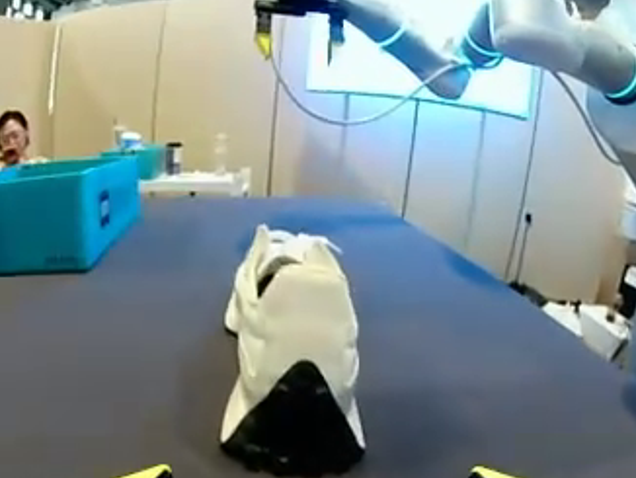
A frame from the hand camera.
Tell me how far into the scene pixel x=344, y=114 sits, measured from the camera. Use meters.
Roughly 2.318 meters.
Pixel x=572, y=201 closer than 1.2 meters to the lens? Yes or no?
No.
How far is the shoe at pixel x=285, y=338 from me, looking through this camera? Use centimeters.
Roughly 20.6 centimeters.
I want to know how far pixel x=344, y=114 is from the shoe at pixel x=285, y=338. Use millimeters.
Roughly 2257 millimeters.
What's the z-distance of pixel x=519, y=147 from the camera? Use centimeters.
Roughly 232.5 centimeters.
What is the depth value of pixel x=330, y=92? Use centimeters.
Roughly 194.2 centimeters.
